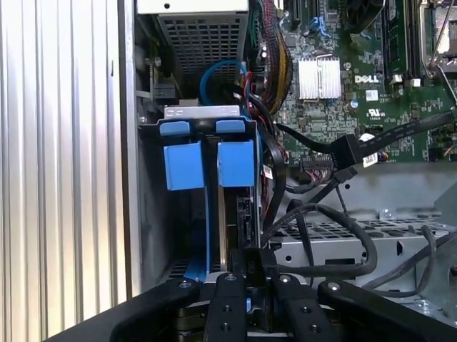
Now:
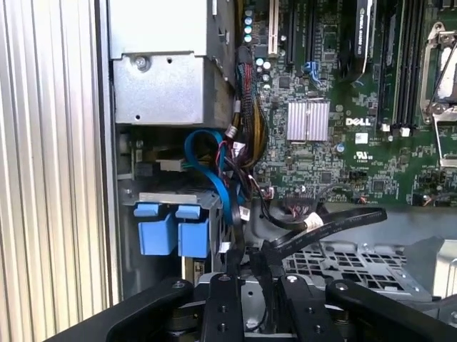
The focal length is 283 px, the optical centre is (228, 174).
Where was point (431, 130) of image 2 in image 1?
[436, 85]
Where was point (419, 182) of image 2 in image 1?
[432, 136]
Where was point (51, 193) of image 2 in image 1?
[14, 185]
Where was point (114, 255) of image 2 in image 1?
[134, 185]
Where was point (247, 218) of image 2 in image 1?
[270, 177]
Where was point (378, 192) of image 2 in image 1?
[394, 149]
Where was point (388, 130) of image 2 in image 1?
[400, 80]
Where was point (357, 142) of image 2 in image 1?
[368, 99]
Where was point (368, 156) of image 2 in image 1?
[380, 113]
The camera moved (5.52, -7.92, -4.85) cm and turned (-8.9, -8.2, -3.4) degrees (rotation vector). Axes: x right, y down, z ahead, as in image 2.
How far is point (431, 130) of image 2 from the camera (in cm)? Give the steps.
Same point in image 1: (436, 85)
Lens distortion: small
With the camera's turn undone = (436, 85) rotated by (8.9, 8.2, 3.4) degrees = (532, 34)
Disparity in x = 532 - 431 = 101 px
Pixels from centre = 532 - 228 = 304 px
Depth = (focal length · move right - pixels from centre · move ahead) / disparity = (283 · 5.52 - 304 · (-4.85)) / 101 = (1562.16 - (-1474.4)) / 101 = 3036.56 / 101 = 30.1 cm
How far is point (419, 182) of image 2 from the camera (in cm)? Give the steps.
Same point in image 1: (432, 136)
Lens distortion: small
With the camera's turn undone = (432, 136) rotated by (8.9, 8.2, 3.4) degrees = (514, 97)
Disparity in x = 514 - 419 = 95 px
Pixels from centre = 514 - 228 = 286 px
Depth = (focal length · move right - pixels from centre · move ahead) / disparity = (283 · 5.52 - 286 · (-4.85)) / 95 = (1562.16 - (-1387.1)) / 95 = 2949.26 / 95 = 31.0 cm
